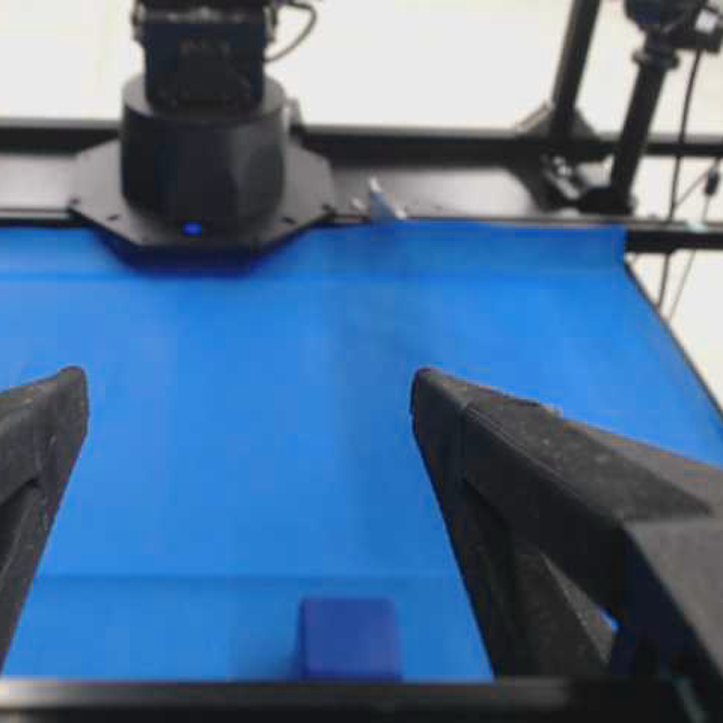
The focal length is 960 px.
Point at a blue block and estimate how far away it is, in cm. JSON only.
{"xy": [348, 636], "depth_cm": 39.5}
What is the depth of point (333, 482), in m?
0.522
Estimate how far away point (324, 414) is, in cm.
56.7
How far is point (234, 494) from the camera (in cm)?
51.2
